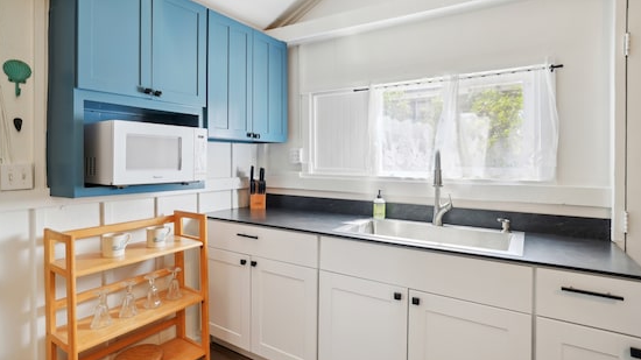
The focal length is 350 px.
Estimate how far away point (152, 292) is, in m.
1.902
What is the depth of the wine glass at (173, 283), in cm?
203.3
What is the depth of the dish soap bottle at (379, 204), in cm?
231.8
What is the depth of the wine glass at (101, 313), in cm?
168.1
